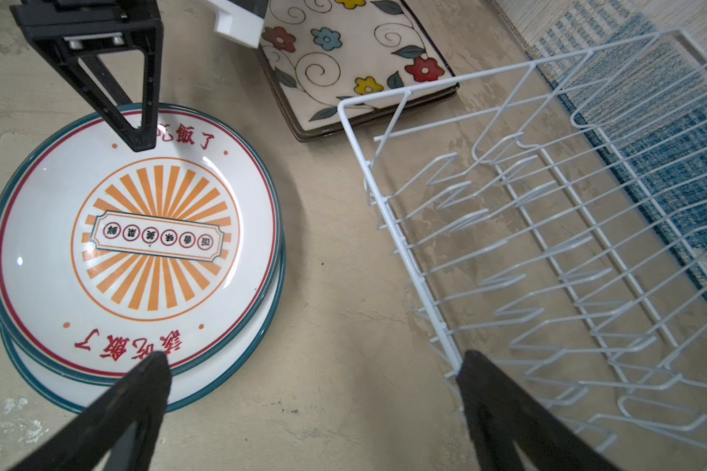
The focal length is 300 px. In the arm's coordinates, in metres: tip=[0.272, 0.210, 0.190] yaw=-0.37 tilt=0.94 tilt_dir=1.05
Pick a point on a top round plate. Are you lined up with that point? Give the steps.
Top round plate: at (134, 233)
Spot straight below the gripper: (274, 365)
Offset right in the image ≈ -0.127 m
Offset up in the image ≈ 0.093 m
Image right, in the arm's axes = (cos(yaw), sin(yaw)) = (cos(-0.37), sin(-0.37)) = (0.932, -0.362)
Image up, in the arm's axes = (-sin(yaw), cos(yaw)) = (0.362, 0.932)
Move = offset right · image right + offset up · image up = -0.127 · (0.932, -0.362) + 0.093 · (0.362, 0.932) = (-0.085, 0.133) m
Target = tip + move = (0.272, 0.210) + (-0.085, 0.133) = (0.187, 0.343) m
Length of the move = √((-0.085)² + 0.133²) = 0.158 m
Lined up (within 0.02 m)? 0.158 ≥ 0.02, so no
